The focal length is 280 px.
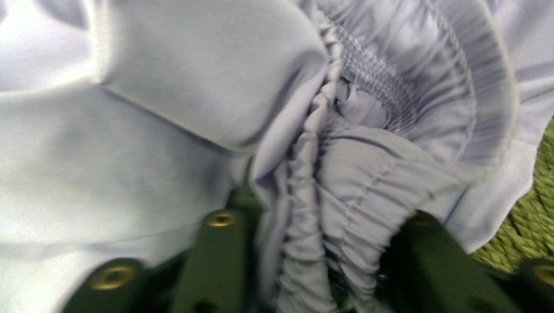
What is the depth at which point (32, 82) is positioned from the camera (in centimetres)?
10.7

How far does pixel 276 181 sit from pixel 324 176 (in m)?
0.014

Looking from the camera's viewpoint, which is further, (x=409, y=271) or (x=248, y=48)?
(x=248, y=48)

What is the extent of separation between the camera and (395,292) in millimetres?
67

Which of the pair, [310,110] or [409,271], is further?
[310,110]

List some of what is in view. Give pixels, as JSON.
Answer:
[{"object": "lilac garment", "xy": [197, 131]}]

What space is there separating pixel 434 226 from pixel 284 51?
0.064m

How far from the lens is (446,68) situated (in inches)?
3.31

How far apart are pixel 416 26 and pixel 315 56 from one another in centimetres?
3.1

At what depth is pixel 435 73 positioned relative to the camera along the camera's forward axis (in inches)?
3.37

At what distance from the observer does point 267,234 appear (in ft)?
0.243

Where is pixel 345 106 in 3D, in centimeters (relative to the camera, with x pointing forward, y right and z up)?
(9.5, 2.3, 1.7)

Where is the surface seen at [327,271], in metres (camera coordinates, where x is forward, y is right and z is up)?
(0.072, 0.013, -0.029)

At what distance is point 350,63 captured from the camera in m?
0.093

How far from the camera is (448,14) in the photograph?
8.1cm

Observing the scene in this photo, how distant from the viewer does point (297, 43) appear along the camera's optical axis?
86mm

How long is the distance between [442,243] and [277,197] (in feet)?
0.136
